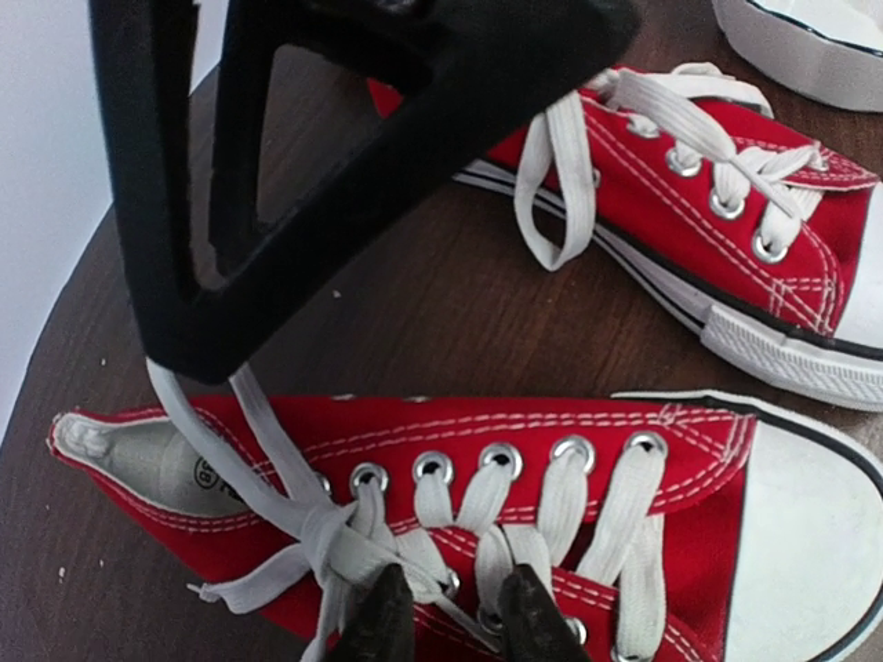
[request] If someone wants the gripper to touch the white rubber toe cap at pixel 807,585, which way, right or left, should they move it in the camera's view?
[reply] right
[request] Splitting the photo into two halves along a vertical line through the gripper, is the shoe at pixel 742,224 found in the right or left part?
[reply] right
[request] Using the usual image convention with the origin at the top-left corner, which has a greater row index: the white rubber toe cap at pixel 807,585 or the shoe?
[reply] the white rubber toe cap
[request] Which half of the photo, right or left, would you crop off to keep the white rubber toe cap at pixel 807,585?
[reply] left
